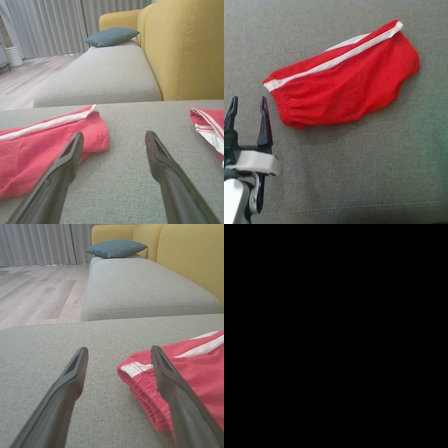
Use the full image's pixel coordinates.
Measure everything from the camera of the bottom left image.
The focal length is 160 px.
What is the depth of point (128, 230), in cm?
240.8
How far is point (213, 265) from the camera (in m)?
0.711
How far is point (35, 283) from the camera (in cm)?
211.1
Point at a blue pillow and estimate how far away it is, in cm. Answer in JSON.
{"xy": [115, 247], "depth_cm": 151.5}
